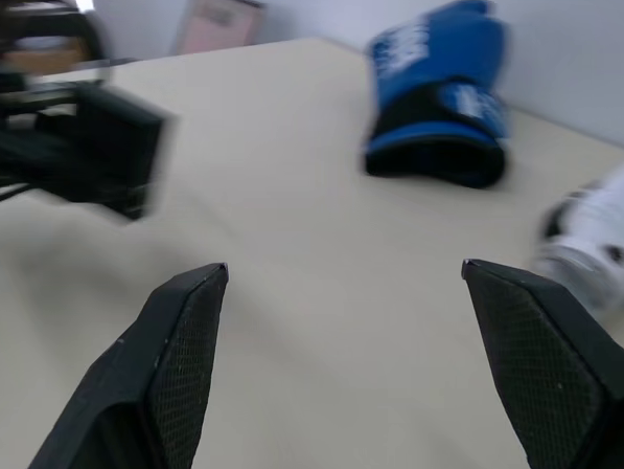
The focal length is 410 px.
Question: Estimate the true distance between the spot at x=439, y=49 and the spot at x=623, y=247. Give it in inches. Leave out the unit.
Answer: 12.3

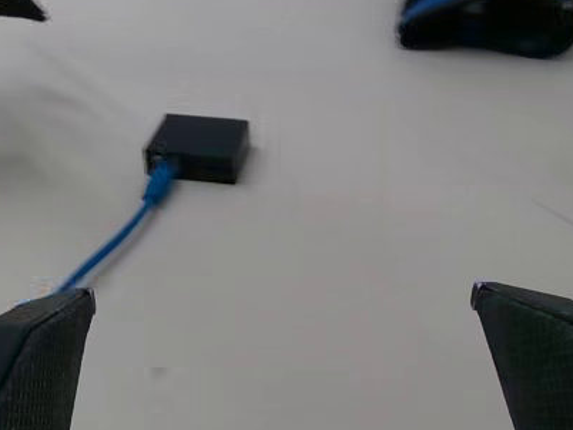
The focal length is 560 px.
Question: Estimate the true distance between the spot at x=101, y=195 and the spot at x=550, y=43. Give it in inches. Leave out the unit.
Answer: 14.3

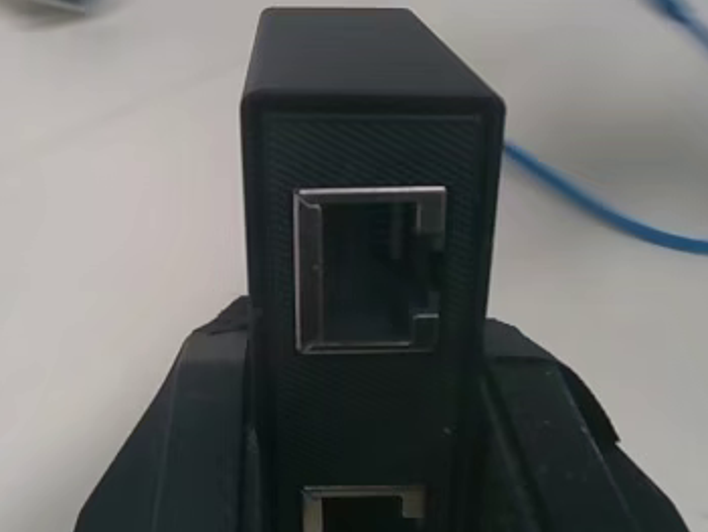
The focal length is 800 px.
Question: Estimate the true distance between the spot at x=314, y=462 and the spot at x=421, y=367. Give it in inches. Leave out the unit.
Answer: 0.6

